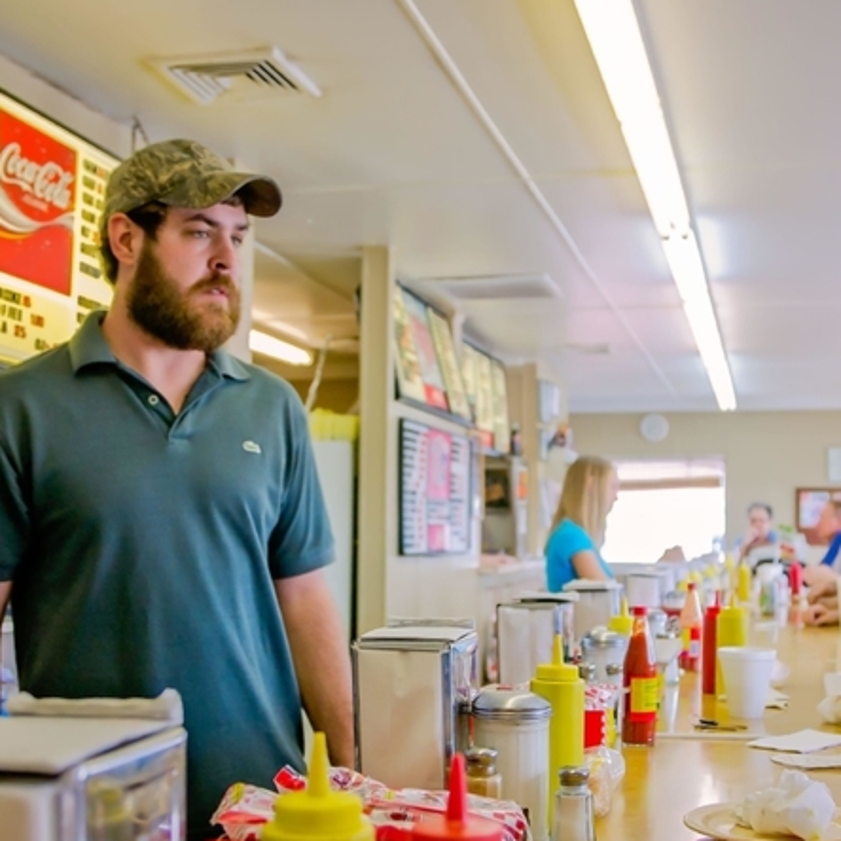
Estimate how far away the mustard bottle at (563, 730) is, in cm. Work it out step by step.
Edges: (559, 635), (553, 804)
Real size: about 24.1 cm
Size in the image = sqrt((559 - 553)^2 + (804 - 635)^2) = 169 px
Focal length: about 1100 px
Distance from the camera = focal length * real size / size in the image = 1100 * 24.1 / 169 = 156.9 cm
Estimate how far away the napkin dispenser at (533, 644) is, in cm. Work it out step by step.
Edges: (525, 595), (524, 688)
Real size: about 18.2 cm
Size in the image = sqrt((525 - 524)^2 + (688 - 595)^2) = 93 px
Distance from the camera = focal length * real size / size in the image = 1100 * 18.2 / 93 = 215.3 cm
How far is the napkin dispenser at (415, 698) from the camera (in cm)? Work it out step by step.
Edges: (416, 626), (418, 788)
Real size: about 20.3 cm
Size in the image = sqrt((418 - 416)^2 + (788 - 626)^2) = 162 px
Distance from the camera = focal length * real size / size in the image = 1100 * 20.3 / 162 = 137.8 cm
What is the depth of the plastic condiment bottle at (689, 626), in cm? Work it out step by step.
Edges: (690, 580), (690, 670)
Real size: about 31.7 cm
Size in the image = 670 - 580 = 90 px
Distance from the camera = focal length * real size / size in the image = 1100 * 31.7 / 90 = 387.4 cm
